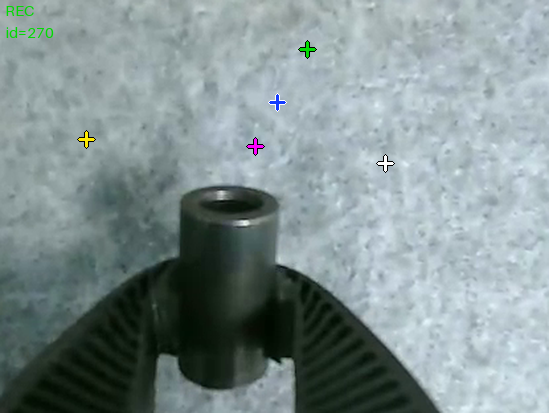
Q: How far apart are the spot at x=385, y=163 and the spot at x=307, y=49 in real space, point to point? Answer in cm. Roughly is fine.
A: Going straight from the spot at x=385, y=163 to the spot at x=307, y=49 covers 4 cm.
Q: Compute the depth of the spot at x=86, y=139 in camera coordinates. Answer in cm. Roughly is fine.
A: The range from the camera to the spot at x=86, y=139 is 15 cm.
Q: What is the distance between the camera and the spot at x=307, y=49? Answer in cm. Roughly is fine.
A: The estimated depth of the spot at x=307, y=49 from the camera is 16 cm.
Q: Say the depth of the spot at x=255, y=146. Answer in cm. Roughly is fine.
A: Relative to the camera, the spot at x=255, y=146 sits at a depth of 15 cm.
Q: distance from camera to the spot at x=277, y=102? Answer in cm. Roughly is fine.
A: Relative to the camera, the spot at x=277, y=102 sits at a depth of 15 cm.
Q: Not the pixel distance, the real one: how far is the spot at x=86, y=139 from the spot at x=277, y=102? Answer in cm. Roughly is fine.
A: A string stretched from the spot at x=86, y=139 to the spot at x=277, y=102 would measure 5 cm.
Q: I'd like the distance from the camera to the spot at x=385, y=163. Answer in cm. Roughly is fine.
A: In this image, the depth of the spot at x=385, y=163 is roughly 15 cm.
